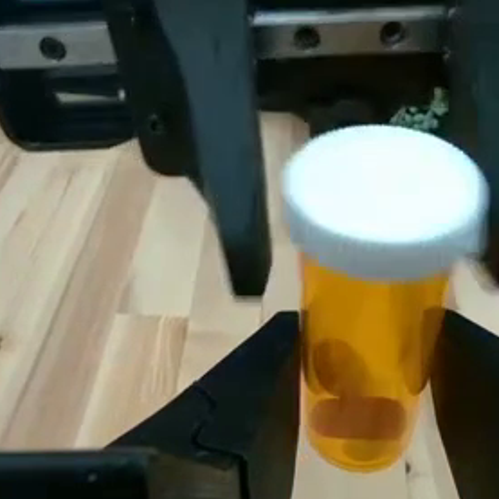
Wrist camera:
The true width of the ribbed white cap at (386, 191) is 26 mm.
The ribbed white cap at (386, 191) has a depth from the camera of 76 mm.
